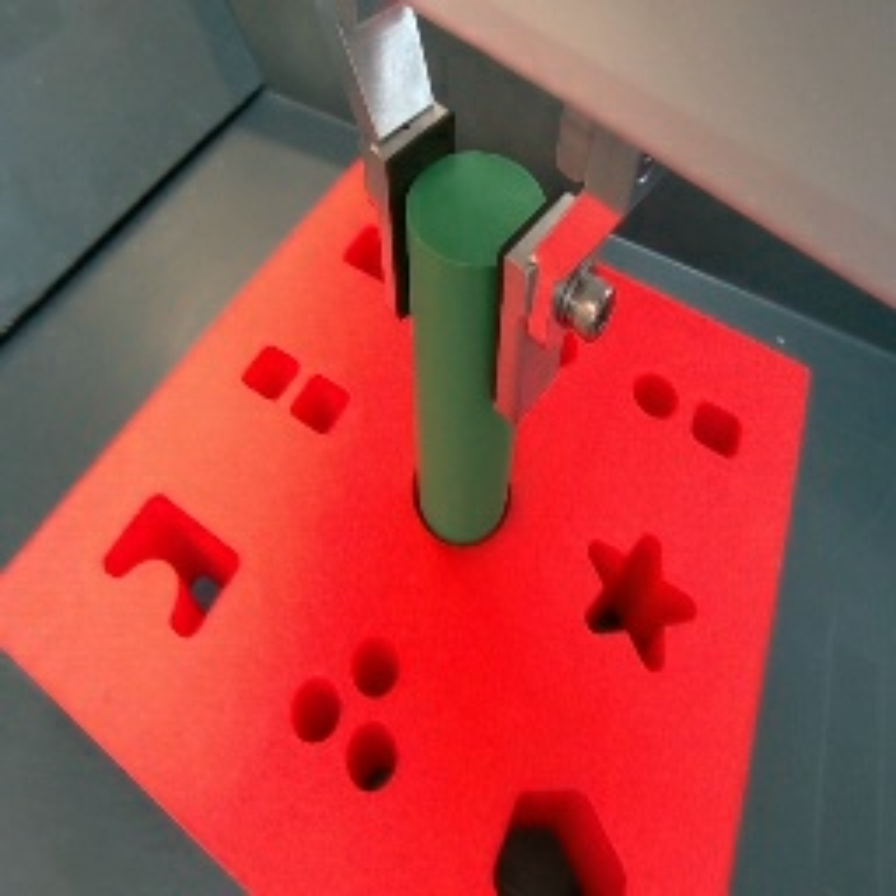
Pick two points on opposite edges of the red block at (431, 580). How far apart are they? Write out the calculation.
Real size ≈ 22.9 cm
Edges: (107, 455), (754, 705)
Size in pixels = sqrt((754 - 107)^2 + (705 - 455)^2) = 694 px
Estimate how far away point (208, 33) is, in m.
0.382
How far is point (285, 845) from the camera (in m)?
0.146
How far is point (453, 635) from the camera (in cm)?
17.3
